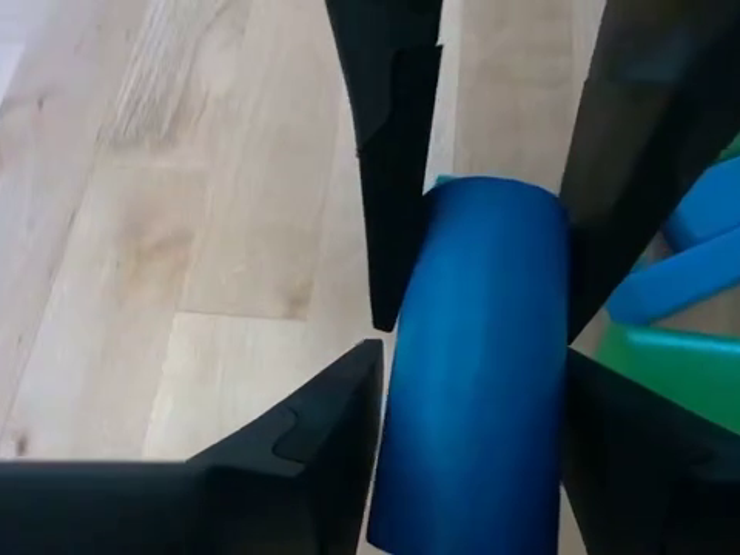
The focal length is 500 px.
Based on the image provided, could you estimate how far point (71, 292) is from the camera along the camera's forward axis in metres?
0.188

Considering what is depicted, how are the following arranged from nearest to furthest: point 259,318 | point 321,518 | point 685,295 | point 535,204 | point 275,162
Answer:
point 321,518
point 535,204
point 685,295
point 259,318
point 275,162

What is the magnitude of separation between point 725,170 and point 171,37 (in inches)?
9.01

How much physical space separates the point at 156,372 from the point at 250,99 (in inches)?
4.45

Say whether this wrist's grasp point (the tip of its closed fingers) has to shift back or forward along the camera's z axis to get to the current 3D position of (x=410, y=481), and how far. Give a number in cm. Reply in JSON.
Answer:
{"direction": "back", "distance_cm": 3.0}

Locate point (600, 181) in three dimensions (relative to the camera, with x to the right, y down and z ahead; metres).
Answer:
(0.043, -0.018, 0.089)

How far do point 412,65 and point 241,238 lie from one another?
0.128m

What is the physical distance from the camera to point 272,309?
0.582 ft

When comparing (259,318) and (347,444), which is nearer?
(347,444)

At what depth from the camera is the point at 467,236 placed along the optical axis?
87 millimetres

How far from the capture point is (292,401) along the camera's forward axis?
77mm

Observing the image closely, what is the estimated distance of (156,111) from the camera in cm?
21.3

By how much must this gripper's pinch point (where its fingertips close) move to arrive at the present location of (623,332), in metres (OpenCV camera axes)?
(0.054, -0.004, 0.032)

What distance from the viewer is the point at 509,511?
7.3 cm

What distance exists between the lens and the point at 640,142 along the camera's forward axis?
7.8cm

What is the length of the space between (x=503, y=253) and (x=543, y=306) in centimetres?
1.1

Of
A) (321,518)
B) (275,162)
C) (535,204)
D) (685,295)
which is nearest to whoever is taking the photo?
(321,518)

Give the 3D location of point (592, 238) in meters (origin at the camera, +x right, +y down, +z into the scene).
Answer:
(0.041, -0.007, 0.088)

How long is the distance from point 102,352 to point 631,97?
17.6cm

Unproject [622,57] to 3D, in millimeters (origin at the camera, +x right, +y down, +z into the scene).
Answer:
(48, -42, 91)

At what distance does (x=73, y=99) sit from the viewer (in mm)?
219

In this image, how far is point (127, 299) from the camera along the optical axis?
185mm

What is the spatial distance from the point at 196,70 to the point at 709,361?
0.219 meters

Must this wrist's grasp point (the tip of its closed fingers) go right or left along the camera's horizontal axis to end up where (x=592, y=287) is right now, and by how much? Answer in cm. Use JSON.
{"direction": "right", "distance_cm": 2.1}

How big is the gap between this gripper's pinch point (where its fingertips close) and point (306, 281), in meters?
0.085

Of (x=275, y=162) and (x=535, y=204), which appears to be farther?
(x=275, y=162)

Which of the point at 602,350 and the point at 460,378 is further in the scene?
the point at 602,350
